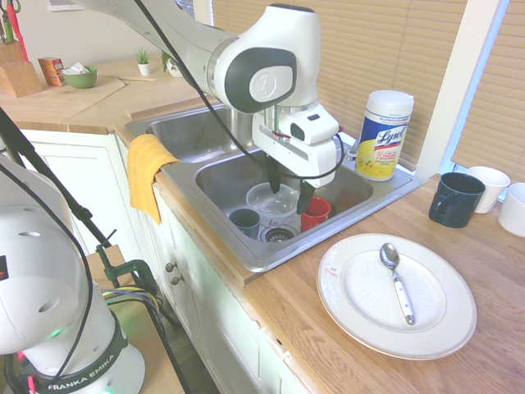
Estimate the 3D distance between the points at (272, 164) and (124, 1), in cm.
37.7
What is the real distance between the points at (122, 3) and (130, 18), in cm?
6.7
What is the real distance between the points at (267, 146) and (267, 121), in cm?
8.2
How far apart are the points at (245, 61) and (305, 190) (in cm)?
25.7
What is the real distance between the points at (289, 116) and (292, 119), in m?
0.006
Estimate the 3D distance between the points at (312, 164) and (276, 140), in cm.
9.7
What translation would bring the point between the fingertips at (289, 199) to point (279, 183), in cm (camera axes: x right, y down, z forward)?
-1.9, -3.4, 1.9
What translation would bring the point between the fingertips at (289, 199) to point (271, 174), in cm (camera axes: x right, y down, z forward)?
-3.5, -5.2, -0.2
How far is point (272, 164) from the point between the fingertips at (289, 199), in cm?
8.1
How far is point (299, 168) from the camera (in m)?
0.550
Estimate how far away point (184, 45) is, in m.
0.457
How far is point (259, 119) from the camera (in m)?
0.601
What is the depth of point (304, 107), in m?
0.496
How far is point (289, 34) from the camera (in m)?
0.425
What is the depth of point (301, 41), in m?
0.436
